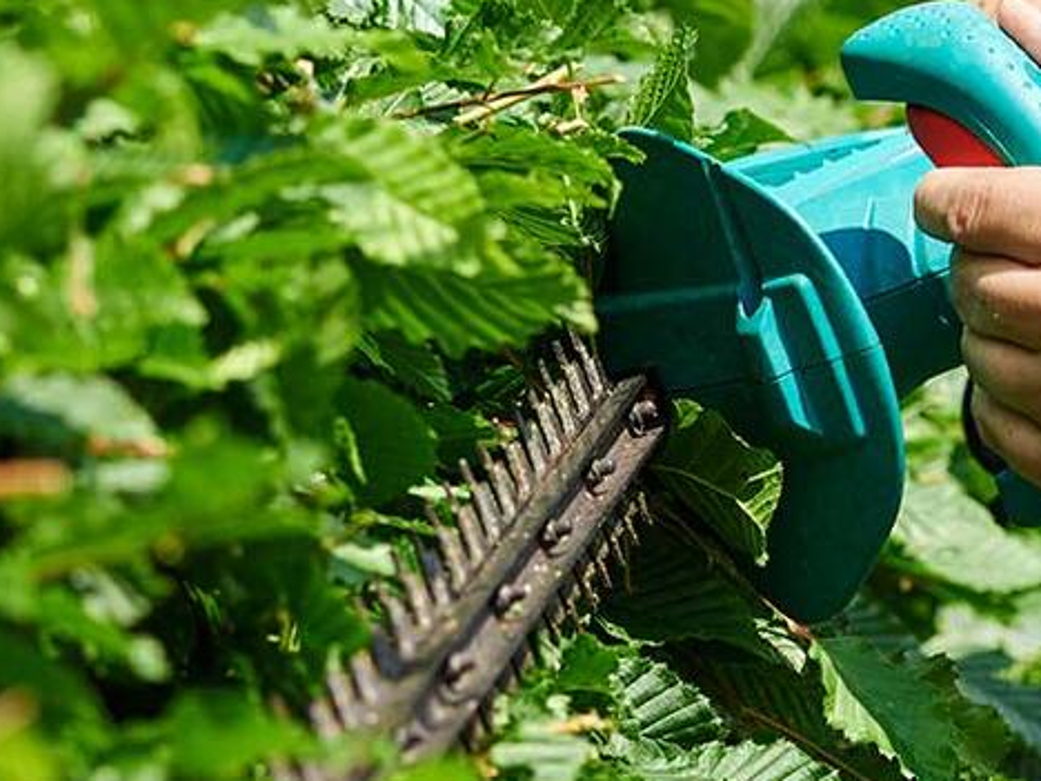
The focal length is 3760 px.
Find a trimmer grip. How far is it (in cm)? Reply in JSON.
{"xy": [982, 130], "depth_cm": 95.7}
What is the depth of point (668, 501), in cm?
94.6
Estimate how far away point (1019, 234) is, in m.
0.94
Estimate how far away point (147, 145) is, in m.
0.77
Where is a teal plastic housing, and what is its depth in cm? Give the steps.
Pixel: (830, 283)
Edge pixels: (766, 586), (946, 3)
Apparent size = √((946 - 766)² + (586 - 3)²) = 610 px
Real size ≈ 15.2 cm
Distance = focal length × real size / apparent size = 3760 × 15.2 / 610 = 93.7 cm
